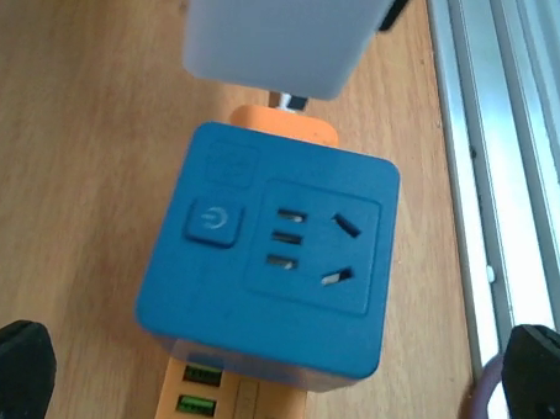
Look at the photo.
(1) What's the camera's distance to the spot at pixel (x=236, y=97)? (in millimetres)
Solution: Approximately 244 millimetres
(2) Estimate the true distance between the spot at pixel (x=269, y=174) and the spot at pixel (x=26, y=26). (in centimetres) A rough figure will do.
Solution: Approximately 19 centimetres
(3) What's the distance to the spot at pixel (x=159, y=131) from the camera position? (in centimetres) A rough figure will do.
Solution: Approximately 23 centimetres
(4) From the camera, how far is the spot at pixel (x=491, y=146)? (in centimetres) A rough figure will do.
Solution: Approximately 26 centimetres
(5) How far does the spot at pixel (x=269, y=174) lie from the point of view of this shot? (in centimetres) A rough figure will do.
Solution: Approximately 13 centimetres
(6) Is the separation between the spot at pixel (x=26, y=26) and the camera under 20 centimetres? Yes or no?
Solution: No
